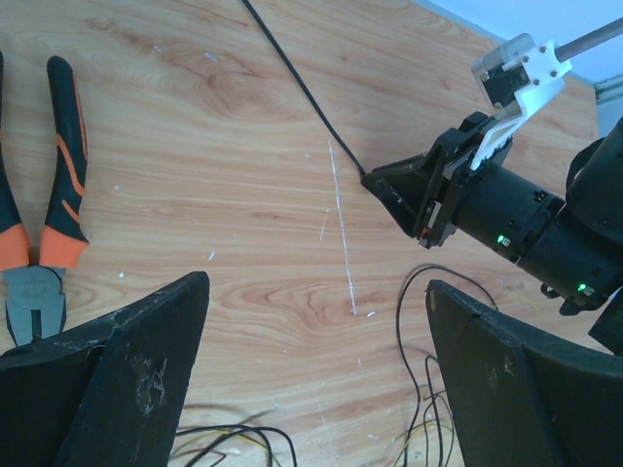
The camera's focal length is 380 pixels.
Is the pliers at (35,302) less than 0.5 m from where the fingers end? Yep.
